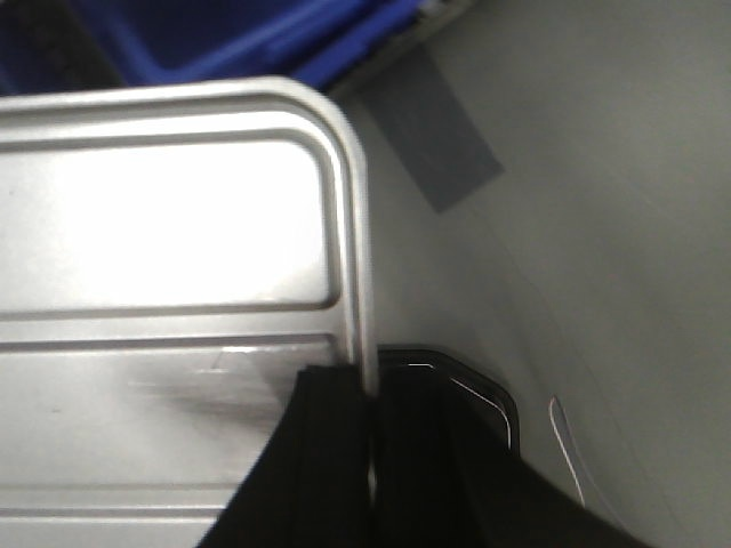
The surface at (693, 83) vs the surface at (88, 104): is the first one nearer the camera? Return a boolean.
false
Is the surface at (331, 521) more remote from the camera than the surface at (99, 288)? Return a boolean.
false
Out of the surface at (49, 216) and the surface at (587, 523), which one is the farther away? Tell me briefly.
Looks like the surface at (49, 216).
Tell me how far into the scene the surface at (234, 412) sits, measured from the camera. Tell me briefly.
Around 125 mm.
